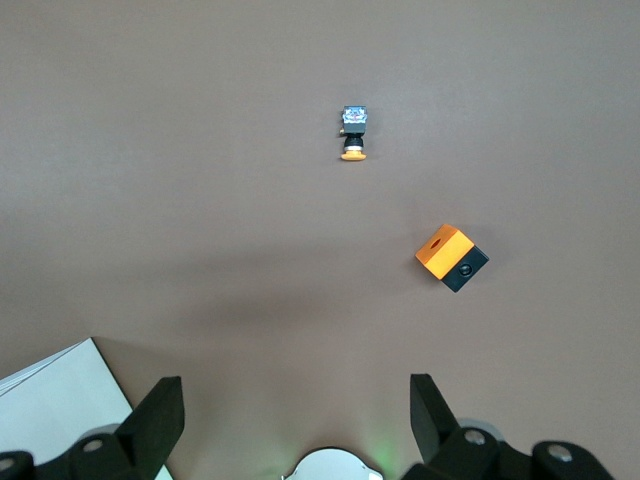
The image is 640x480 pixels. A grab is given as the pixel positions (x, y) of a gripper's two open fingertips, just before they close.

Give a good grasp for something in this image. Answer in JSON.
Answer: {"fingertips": [[436, 282], [466, 232]]}

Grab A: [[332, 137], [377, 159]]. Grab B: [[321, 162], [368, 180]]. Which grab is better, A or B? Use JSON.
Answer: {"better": "A", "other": "misses"}

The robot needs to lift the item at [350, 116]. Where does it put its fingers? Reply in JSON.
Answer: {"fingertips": [[335, 135], [370, 135]]}

